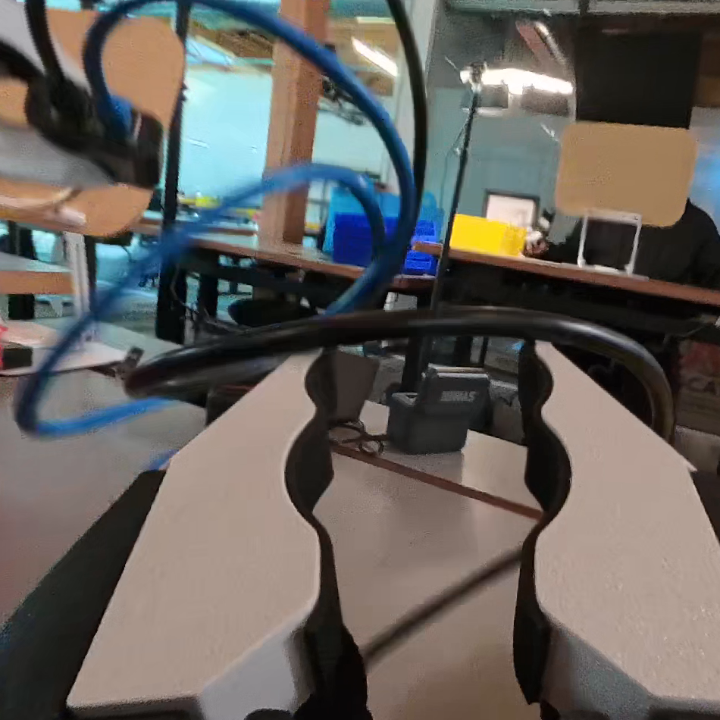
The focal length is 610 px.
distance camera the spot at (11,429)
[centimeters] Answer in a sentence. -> Measured from the camera, the spot at (11,429) is 52.7 cm away.
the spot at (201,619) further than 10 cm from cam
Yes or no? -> no
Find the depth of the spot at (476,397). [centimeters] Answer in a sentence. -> The z-distance from the camera to the spot at (476,397) is 57.4 cm.
